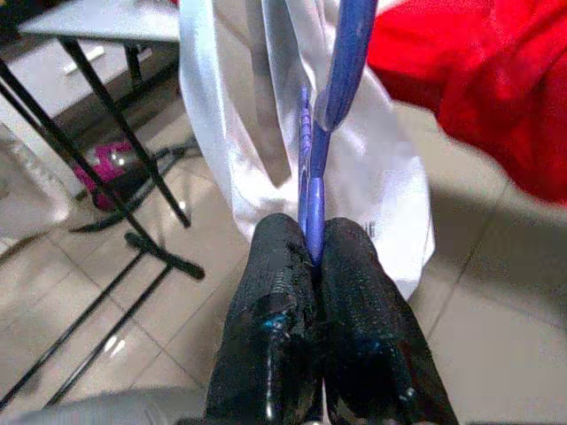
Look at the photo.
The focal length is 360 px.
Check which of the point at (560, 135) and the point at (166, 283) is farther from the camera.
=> the point at (166, 283)
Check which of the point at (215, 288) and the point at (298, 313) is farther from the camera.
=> the point at (215, 288)
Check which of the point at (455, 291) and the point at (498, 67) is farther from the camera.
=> the point at (455, 291)
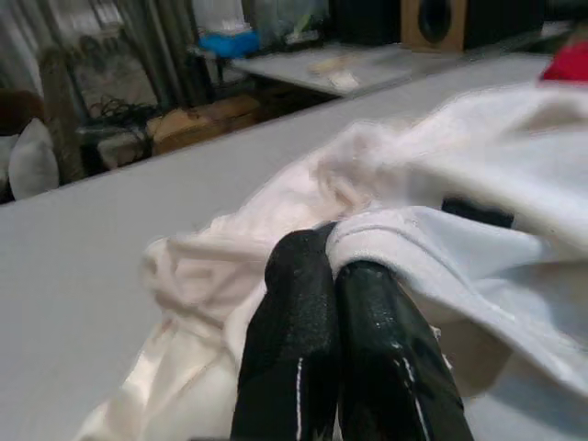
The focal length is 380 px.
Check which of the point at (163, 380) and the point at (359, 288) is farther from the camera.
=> the point at (163, 380)
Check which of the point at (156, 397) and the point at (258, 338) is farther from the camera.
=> the point at (156, 397)
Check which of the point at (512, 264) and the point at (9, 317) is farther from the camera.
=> the point at (9, 317)
